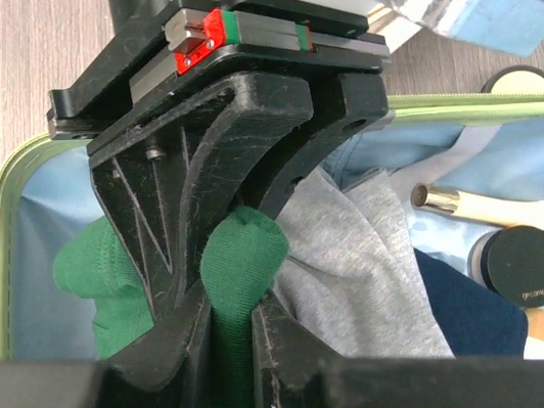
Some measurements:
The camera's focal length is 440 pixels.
Operator: Estimate how far the grey garment at x=348, y=282 sits to the left or right of the gripper tips.
[A] left: 7.8 centimetres
[B] right: 7.8 centimetres
Robot: B
Operator: Left or right of the claw is the navy garment at x=481, y=320?
[A] left
[B] right
Robot: B
